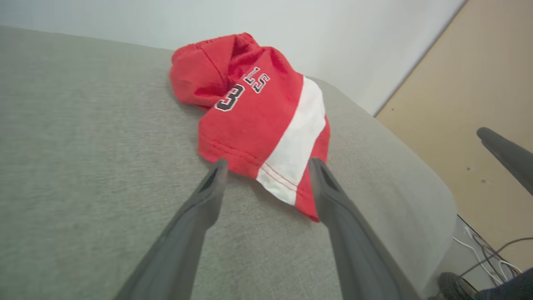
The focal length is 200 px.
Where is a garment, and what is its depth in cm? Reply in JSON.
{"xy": [263, 128], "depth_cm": 17.3}
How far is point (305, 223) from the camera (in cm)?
19.1
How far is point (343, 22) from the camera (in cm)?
68.3
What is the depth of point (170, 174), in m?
0.159
